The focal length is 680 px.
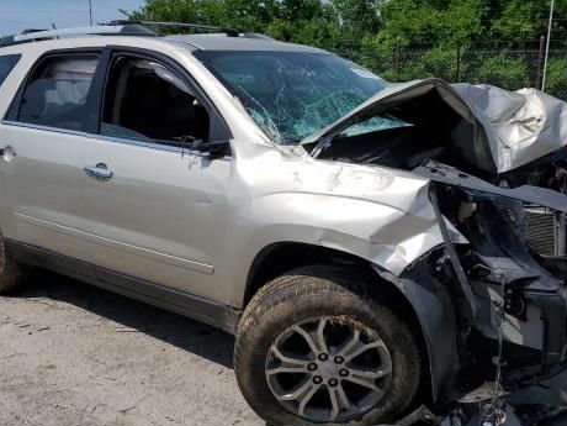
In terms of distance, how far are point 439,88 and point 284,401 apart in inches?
63.6

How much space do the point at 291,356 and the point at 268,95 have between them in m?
1.41

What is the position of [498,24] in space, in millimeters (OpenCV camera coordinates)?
(7031, -6158, 22308)

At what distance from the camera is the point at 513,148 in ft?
10.7

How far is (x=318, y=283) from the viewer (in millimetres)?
3090

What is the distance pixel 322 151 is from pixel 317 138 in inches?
2.5

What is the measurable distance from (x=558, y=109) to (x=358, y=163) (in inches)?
45.9

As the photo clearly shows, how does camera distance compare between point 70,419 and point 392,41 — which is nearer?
point 70,419

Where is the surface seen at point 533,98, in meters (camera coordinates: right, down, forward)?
(1.32, -0.61, 3.61)

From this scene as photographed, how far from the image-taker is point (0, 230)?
486cm

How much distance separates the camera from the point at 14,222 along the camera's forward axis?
4672 millimetres

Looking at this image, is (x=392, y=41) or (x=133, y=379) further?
(x=392, y=41)

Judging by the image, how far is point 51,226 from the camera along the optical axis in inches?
171

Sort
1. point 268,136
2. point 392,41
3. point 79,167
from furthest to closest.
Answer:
point 392,41 → point 79,167 → point 268,136

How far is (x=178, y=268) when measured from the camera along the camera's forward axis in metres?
3.63

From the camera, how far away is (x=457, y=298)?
113 inches

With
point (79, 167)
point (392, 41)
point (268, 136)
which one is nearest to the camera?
point (268, 136)

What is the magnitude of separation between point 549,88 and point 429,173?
15320 mm

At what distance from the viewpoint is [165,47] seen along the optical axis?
12.5 feet

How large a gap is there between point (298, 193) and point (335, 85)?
51.1 inches

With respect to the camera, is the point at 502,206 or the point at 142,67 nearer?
the point at 502,206

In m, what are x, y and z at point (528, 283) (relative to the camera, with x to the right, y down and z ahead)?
(1.00, 0.29, 2.75)

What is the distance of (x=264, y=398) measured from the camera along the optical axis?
3220mm
